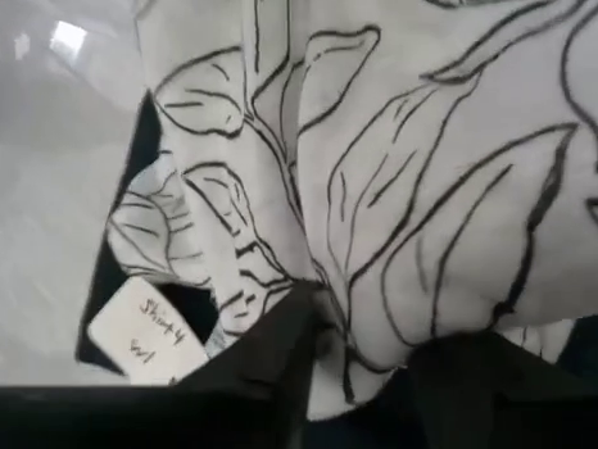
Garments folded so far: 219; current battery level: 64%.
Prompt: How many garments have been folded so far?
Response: 219 garments

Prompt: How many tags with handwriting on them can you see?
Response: There is one tag with handwriting on it.

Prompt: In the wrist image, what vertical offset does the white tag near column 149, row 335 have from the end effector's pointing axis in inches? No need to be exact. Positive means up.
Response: -2

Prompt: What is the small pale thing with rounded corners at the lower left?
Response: It is a white tag with handwriting on it.

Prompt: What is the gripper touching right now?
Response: It is touching a piece of white fabric with a black leaf-like line pattern.

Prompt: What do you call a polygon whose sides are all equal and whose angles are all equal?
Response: It is called a regular polygon.

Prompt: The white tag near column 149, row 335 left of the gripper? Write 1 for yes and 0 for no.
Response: 1

